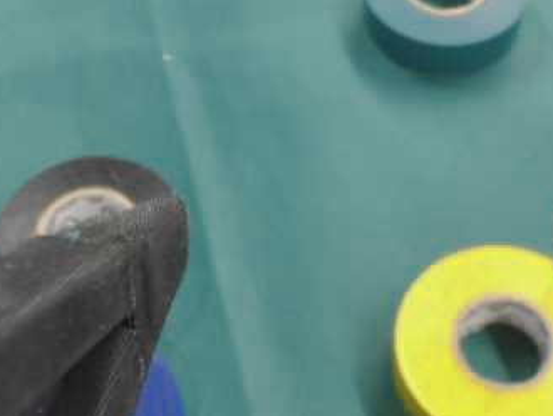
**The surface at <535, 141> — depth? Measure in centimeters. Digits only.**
43.6

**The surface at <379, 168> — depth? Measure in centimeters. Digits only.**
43.0

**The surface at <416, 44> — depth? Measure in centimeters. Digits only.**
44.6

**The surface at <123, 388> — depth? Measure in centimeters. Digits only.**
14.2

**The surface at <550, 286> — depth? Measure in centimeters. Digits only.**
37.6

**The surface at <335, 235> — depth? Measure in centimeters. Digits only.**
41.3

